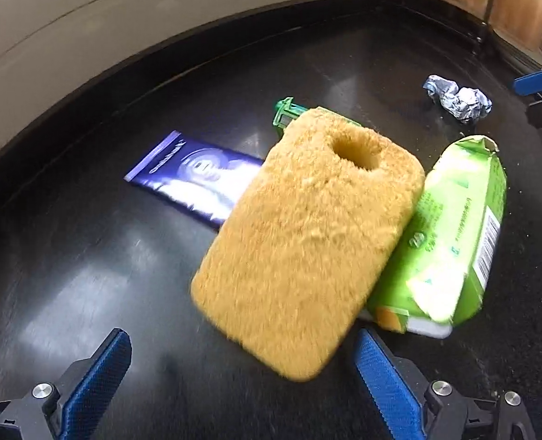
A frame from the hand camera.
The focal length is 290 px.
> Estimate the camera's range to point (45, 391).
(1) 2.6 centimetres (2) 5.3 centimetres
(2) 5.3 centimetres
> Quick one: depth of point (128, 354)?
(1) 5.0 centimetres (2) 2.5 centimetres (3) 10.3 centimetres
(3) 10.3 centimetres
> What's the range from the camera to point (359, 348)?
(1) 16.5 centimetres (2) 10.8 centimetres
(2) 10.8 centimetres
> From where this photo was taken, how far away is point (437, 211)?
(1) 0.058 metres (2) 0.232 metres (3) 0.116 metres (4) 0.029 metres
(3) 0.116 metres
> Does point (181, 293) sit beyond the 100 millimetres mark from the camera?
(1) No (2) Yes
(2) Yes
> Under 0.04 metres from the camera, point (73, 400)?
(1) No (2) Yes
(1) No
